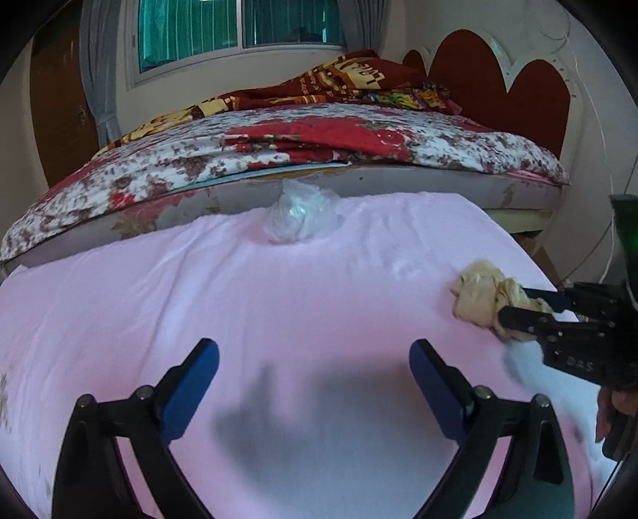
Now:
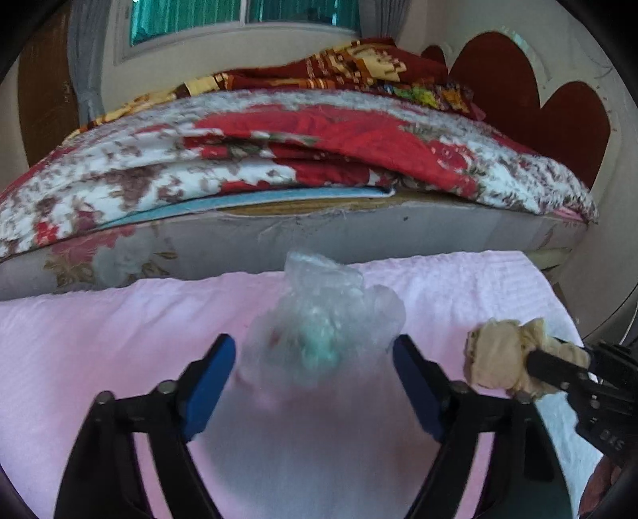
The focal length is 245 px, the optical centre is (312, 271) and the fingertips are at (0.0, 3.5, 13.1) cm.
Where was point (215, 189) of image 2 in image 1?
[244, 167]
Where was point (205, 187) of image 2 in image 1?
[239, 166]
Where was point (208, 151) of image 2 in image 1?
[240, 146]
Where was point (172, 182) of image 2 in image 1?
[219, 164]
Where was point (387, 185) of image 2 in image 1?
[345, 158]
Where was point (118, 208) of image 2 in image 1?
[184, 180]
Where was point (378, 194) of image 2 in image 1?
[340, 165]
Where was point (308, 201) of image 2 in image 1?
[297, 171]
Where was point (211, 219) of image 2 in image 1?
[243, 183]
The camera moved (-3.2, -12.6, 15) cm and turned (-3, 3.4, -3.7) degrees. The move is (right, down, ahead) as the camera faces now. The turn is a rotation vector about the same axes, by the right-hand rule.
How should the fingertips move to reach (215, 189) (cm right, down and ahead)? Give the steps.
In image 1: (244, 167)
Lens distortion: too large to triangulate
Depth by eye ~ 21.2 cm
Right of the camera ~ -9.3 cm
Down from the camera ~ -7.9 cm
Offset = (right, down, depth) - fingertips = (-9.3, -7.9, 21.2) - (0.0, 3.5, 13.1) = (-9.3, -11.4, 8.1) cm
Would closing now pinch that exact spot? no
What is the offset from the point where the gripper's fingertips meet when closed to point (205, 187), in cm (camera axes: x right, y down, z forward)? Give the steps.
In image 1: (239, 166)
Lens distortion: too large to triangulate
Depth by eye ~ 21.0 cm
Right of the camera ~ -10.3 cm
Down from the camera ~ -8.1 cm
Offset = (right, down, depth) - fingertips = (-10.3, -8.1, 21.0) - (0.0, 3.5, 13.1) = (-10.3, -11.6, 7.9) cm
Would closing now pinch that exact spot? no
